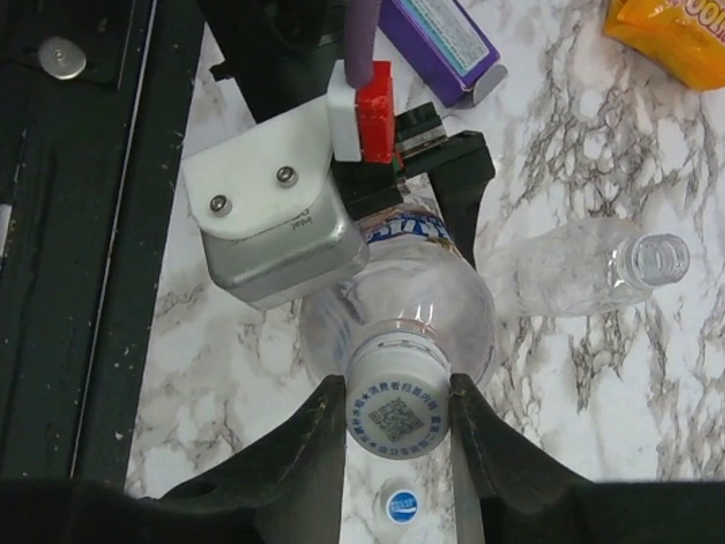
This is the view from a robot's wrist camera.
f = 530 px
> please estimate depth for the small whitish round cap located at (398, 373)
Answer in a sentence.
From where the picture was taken, the small whitish round cap located at (398, 373) is about 0.134m away.
